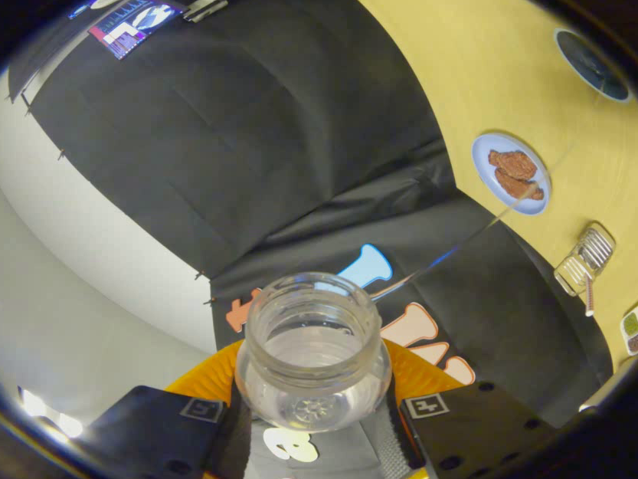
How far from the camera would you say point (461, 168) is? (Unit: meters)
0.55 m.
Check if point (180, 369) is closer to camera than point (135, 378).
No.
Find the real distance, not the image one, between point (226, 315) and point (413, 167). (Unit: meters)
1.25 m.
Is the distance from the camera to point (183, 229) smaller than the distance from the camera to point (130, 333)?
Yes.
